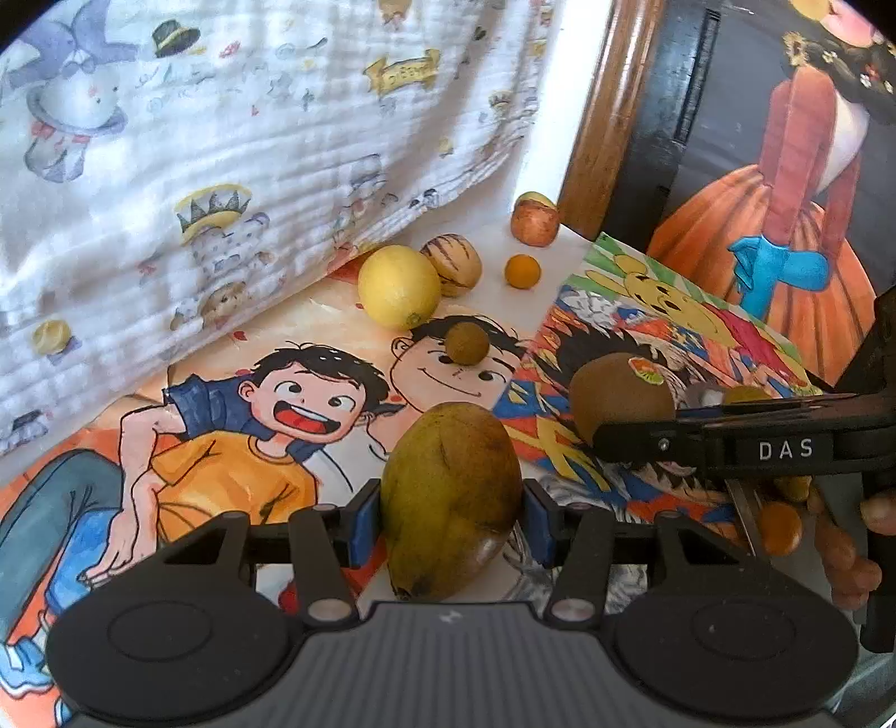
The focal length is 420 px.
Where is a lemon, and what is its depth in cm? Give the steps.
Pixel: (399, 289)
Opposite edges: (363, 307), (434, 268)
Apparent size = √((434 - 363)² + (307 - 268)²) = 81 px
True size ≈ 5.2 cm
Depth = focal length × true size / apparent size = 420 × 5.2 / 81 = 27.0 cm
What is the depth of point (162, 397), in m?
0.174
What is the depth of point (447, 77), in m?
0.219
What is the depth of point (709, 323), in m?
0.456
